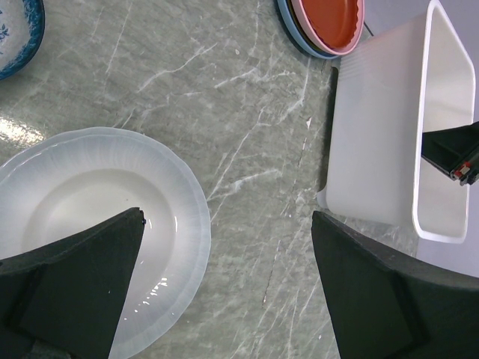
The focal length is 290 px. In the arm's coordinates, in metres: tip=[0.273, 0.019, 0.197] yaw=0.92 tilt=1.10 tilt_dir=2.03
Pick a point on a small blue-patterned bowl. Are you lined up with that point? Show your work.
Small blue-patterned bowl: at (20, 51)
Where the gripper would land if it went straight down: (111, 204)
Error right in the image ≈ -0.081 m
Error up in the image ≈ 0.111 m
Image right, in the arm's axes = (cos(yaw), sin(yaw)) = (cos(0.92), sin(0.92)) = (0.606, 0.796)
Image up, in the arm's axes = (-sin(yaw), cos(yaw)) = (-0.796, 0.606)
Move = error right · image right + error up · image up = -0.081 · (0.606, 0.796) + 0.111 · (-0.796, 0.606) = (-0.137, 0.003) m
Goal = tip + move = (0.273, 0.019) + (-0.137, 0.003) = (0.136, 0.022) m
Distance to move = √((-0.137)² + 0.003²) = 0.137 m
Lined up (within 0.02 m)? 0.137 ≥ 0.02, so no
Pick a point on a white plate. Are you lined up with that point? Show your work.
White plate: at (75, 179)
Where the gripper would land if it went straight down: (111, 204)
Error right in the image ≈ -0.039 m
Error up in the image ≈ 0.022 m
Image right, in the arm's axes = (cos(yaw), sin(yaw)) = (cos(0.92), sin(0.92)) = (0.606, 0.796)
Image up, in the arm's axes = (-sin(yaw), cos(yaw)) = (-0.796, 0.606)
Move = error right · image right + error up · image up = -0.039 · (0.606, 0.796) + 0.022 · (-0.796, 0.606) = (-0.041, -0.018) m
Goal = tip + move = (0.273, 0.019) + (-0.041, -0.018) = (0.232, 0.001) m
Distance to move = √((-0.041)² + (-0.018)²) = 0.045 m
Lined up (within 0.02 m)? 0.045 ≥ 0.02, so no
